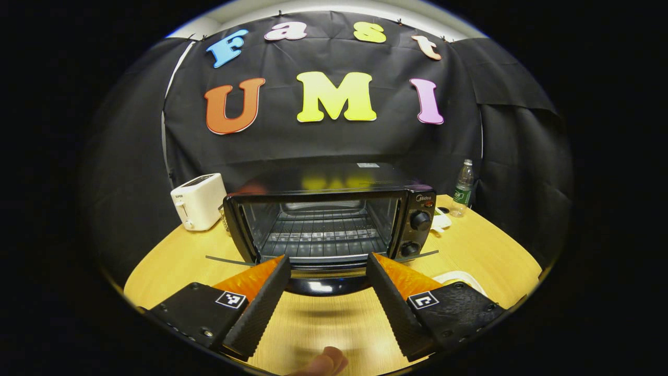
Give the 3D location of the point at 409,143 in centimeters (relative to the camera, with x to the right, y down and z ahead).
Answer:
(34.2, -24.0, 64.5)

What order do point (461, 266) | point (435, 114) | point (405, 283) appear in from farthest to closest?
point (435, 114) > point (461, 266) > point (405, 283)

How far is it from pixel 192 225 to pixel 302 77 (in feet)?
2.450

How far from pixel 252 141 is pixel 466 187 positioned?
78.6 cm

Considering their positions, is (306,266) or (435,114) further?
(435,114)

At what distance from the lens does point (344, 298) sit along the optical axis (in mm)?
222

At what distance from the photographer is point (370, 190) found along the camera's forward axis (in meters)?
0.215

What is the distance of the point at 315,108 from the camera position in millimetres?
580

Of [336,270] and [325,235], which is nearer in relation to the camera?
[336,270]

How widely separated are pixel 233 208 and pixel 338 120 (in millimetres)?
545

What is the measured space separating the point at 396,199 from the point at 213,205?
0.521m

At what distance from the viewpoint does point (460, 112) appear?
575 millimetres

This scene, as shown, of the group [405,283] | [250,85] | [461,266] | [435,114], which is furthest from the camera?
[435,114]

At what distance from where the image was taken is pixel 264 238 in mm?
299

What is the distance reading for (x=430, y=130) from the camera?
0.626 m

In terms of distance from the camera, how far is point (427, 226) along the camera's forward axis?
0.220m

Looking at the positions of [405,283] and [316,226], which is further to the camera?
[316,226]

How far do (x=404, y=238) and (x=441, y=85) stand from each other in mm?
888

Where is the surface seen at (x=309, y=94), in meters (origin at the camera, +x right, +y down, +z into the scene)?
(-0.088, -0.447, 0.560)

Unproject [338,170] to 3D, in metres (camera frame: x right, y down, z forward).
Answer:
(0.015, -0.049, 0.329)

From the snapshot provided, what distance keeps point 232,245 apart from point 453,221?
2.079 ft

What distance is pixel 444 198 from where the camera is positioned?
57.3 cm

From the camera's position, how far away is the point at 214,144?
1.855 ft
